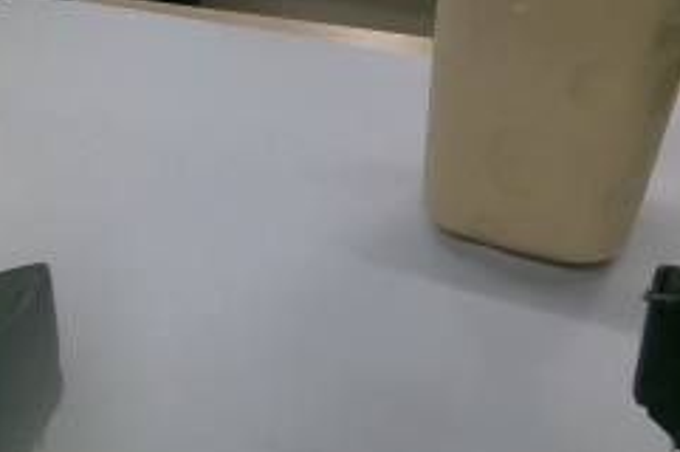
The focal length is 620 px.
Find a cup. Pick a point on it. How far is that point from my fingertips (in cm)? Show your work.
Where the fingertips would meet: at (340, 279), depth ≈ 11.2 cm
Cup: at (560, 40), depth ≈ 19.2 cm
Forward = object depth − fingertip depth = 19.2 − 11.2 = 8.0 cm
Right of the fingertips ≈ 7.6 cm
Down from the fingertips ≈ -7.1 cm
Total distance = √(forward² + right² + down²) = √(8.0² + 7.6² + (-7.1)²) = 13.1 cm
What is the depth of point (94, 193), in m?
0.308
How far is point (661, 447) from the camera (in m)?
0.174
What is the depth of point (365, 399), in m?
0.195
